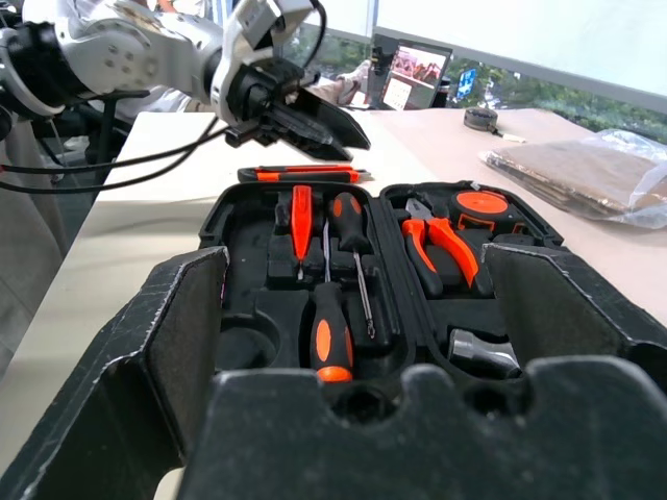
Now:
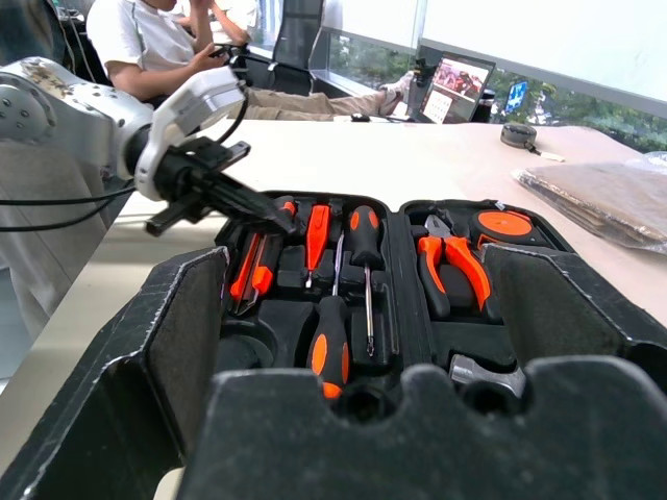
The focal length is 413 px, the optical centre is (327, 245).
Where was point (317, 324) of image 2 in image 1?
[315, 311]
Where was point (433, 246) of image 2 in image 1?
[417, 228]
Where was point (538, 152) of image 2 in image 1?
[500, 134]
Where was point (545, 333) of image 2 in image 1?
on the gripper
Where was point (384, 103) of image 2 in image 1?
[342, 93]
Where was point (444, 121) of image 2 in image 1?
[405, 108]
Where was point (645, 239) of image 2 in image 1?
[608, 210]
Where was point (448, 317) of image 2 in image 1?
[441, 295]
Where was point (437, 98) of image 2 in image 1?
[396, 86]
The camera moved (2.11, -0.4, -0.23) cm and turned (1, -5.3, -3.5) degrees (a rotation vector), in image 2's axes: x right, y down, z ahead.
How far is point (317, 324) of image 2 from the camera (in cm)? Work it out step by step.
Same point in image 1: (315, 311)
Lens distortion: small
Corrected for the turn = (315, 311) rotated by (-1, 5.3, 3.5) degrees = (349, 319)
Disparity in x = 349 − 317 = 32 px
Pixels from centre = 349 − 327 = 22 px
Depth = (focal length × move right − pixels from centre × move ahead) / disparity = (413 × 2.11 − 22 × (-0.23)) / 32 = (871.43 − (-5.06)) / 32 = 876.49 / 32 = 27.4 cm
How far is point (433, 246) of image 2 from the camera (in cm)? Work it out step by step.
Same point in image 1: (417, 228)
Lens distortion: small
Corrected for the turn = (417, 228) rotated by (-1, 5.3, 3.5) degrees = (459, 242)
Disparity in x = 459 − 433 = 26 px
Pixels from centre = 459 − 327 = 132 px
Depth = (focal length × move right − pixels from centre × move ahead) / disparity = (413 × 2.11 − 132 × (-0.23)) / 26 = (871.43 − (-30.36)) / 26 = 901.79 / 26 = 34.7 cm
